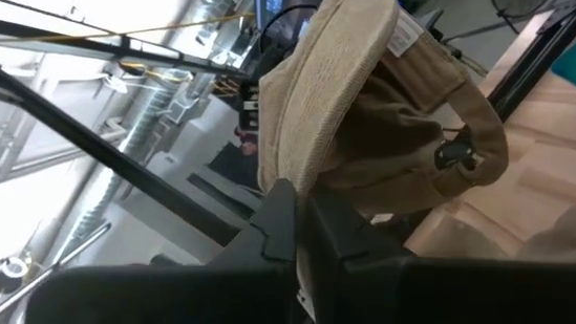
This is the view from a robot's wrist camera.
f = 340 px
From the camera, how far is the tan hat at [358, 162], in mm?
138 mm

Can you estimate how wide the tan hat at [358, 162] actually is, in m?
0.084 m

